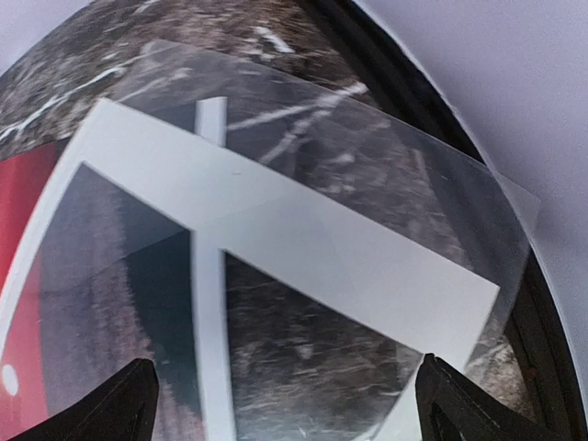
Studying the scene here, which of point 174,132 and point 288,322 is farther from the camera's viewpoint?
point 174,132

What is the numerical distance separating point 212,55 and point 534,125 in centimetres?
21.8

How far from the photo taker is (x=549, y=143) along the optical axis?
13.2 cm

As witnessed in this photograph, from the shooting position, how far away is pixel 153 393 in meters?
0.090

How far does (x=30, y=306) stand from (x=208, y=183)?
16.8cm

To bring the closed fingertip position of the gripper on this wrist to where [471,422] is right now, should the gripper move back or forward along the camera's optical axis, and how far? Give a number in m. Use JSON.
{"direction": "back", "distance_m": 0.035}

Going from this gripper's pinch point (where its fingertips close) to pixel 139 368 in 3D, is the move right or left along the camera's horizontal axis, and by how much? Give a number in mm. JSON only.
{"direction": "left", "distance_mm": 46}

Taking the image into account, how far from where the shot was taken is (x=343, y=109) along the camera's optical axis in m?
0.179

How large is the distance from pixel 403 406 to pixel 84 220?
0.739 ft

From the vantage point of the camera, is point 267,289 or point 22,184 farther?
point 22,184

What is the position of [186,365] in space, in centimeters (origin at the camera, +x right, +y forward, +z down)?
(-5.4, 15.4, 7.8)

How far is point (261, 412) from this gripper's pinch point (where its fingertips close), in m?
0.073

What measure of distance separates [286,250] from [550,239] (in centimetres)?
18.5

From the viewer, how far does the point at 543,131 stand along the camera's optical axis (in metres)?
0.133

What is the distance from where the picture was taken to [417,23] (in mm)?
197

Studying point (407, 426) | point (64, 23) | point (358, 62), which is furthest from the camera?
point (64, 23)

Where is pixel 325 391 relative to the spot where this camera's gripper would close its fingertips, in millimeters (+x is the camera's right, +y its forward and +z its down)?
(20, 50, 35)

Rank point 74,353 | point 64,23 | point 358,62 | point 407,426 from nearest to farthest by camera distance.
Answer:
point 407,426
point 74,353
point 358,62
point 64,23

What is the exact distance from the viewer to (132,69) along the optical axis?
214 millimetres

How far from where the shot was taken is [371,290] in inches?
6.03

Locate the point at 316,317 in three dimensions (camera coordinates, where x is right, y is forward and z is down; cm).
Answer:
(1.6, 15.4, 4.9)

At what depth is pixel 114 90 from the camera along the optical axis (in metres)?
0.212

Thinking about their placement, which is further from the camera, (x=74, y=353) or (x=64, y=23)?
(x=64, y=23)

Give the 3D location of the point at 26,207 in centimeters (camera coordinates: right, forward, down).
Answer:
(-21.2, 19.7, -1.1)

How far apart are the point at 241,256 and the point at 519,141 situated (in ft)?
0.610

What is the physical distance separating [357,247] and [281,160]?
0.212ft

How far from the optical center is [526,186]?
6.73 inches
